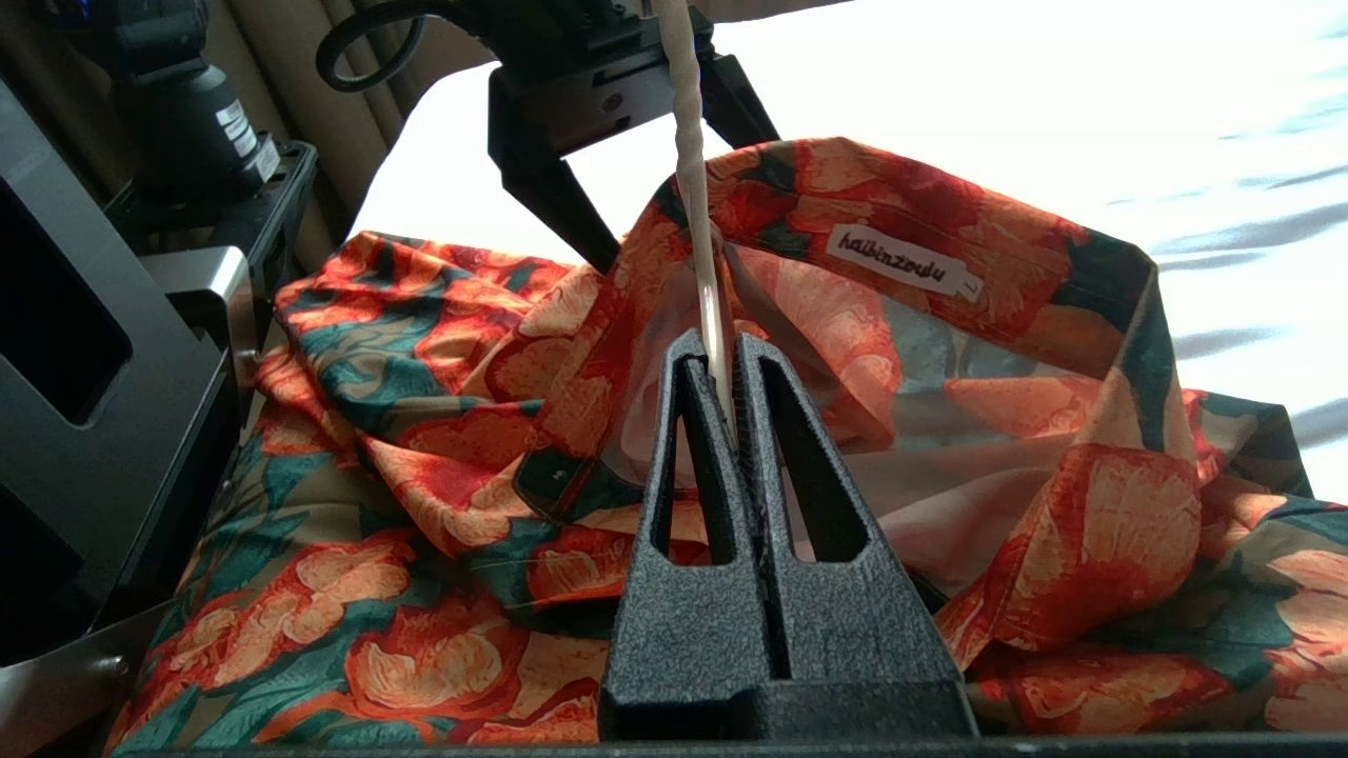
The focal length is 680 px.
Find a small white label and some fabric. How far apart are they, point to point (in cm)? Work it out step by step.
Small white label: pixel (868, 248), depth ~ 22.7 cm
Fabric: pixel (1172, 587), depth ~ 20.9 cm
Difference in the image plane ~ 14.2 cm
Depth difference = 22.7 - 20.9 = 1.8 cm
Straight-line distance = sqrt(difference in the image plane**2 + depth difference**2) = sqrt(14.2**2 + 1.8**2) = 14.3 cm
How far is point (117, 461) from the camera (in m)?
0.337
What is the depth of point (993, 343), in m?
0.231
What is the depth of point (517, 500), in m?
0.266
